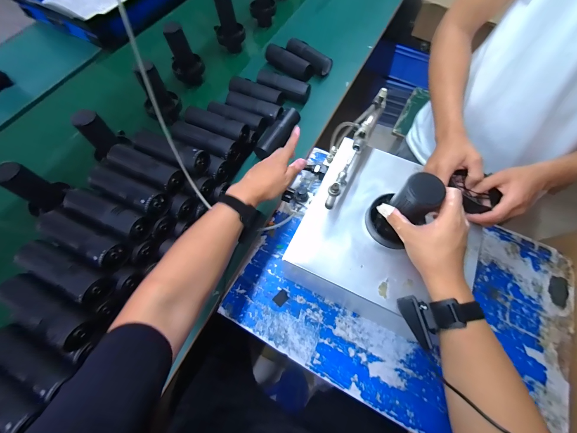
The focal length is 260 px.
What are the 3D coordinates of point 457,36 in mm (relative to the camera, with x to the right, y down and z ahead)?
(318, -339, 481)

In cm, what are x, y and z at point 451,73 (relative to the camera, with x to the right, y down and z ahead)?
(31.3, -27.4, 49.0)

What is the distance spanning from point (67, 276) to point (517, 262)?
92.2cm

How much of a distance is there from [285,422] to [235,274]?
30.7 cm

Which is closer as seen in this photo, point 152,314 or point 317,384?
point 152,314

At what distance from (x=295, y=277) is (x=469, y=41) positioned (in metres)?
0.589

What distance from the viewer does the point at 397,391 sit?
494mm

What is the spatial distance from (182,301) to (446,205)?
15.23 inches

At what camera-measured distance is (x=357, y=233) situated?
0.457 m

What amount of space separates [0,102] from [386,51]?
1.690m

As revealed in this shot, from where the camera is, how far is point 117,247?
455 millimetres

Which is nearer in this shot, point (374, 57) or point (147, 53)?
point (147, 53)

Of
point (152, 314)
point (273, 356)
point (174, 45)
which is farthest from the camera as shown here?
point (273, 356)

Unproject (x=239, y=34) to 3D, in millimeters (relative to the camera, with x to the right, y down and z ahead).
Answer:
(-172, -634, 888)

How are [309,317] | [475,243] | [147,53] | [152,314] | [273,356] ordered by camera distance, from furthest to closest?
1. [273,356]
2. [147,53]
3. [309,317]
4. [475,243]
5. [152,314]

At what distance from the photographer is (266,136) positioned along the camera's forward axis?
2.248 ft

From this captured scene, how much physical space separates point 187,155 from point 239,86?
0.347 m

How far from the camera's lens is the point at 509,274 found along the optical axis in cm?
58.6

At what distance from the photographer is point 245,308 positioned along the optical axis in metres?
0.554

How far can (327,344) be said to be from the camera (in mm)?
526

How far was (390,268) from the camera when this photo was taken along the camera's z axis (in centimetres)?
43.1

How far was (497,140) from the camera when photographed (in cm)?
48.2

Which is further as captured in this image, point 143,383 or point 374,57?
point 374,57
